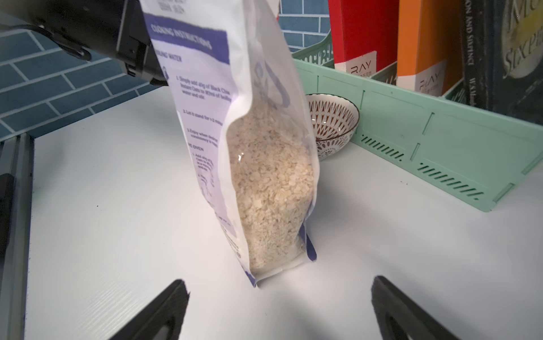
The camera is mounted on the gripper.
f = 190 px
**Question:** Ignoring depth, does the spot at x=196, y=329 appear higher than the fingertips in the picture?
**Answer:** No.

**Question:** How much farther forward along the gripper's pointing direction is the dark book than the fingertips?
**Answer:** Roughly 12.5 centimeters.

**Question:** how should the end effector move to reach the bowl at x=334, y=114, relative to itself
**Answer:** 9.2 centimeters to the right; 3.5 centimeters up; 24.4 centimeters forward.

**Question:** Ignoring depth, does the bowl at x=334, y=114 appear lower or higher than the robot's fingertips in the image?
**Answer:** Higher.

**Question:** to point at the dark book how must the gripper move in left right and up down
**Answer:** 18.9 centimeters to the right; 8.8 centimeters up.

